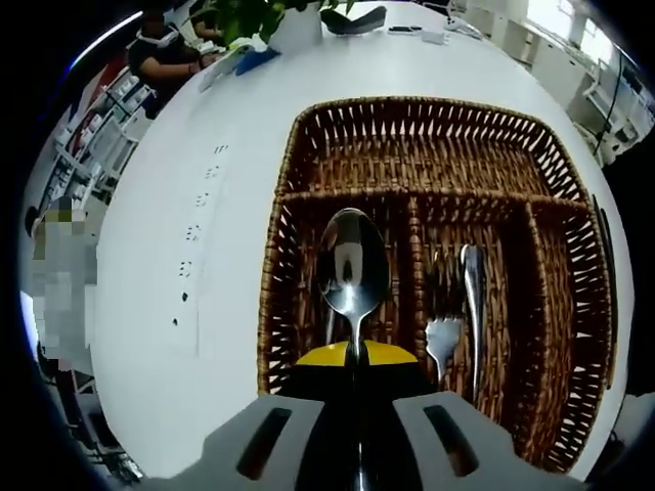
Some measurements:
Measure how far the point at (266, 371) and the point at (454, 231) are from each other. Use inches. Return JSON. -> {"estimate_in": 6}
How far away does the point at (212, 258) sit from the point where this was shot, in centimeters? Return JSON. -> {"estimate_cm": 18}
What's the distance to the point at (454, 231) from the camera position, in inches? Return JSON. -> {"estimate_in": 6}
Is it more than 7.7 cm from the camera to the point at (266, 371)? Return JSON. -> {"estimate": true}
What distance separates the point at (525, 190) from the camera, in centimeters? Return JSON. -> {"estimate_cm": 15}
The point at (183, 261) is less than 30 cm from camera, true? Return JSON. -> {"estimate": true}
